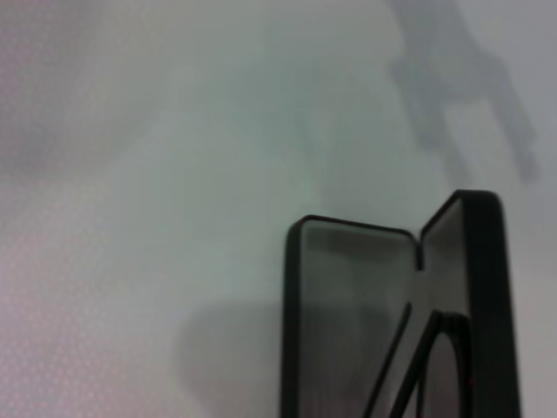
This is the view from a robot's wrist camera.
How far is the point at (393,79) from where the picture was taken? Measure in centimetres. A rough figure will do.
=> 28 centimetres from the camera.
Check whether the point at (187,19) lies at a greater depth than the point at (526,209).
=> nope
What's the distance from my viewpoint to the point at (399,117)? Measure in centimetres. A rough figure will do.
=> Roughly 28 centimetres from the viewpoint.
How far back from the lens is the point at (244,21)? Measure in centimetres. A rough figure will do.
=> Roughly 25 centimetres from the viewpoint.
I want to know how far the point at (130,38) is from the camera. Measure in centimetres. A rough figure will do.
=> I'd estimate 22 centimetres.
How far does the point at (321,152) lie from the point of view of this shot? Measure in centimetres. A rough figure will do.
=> The camera is 25 centimetres from the point at (321,152).
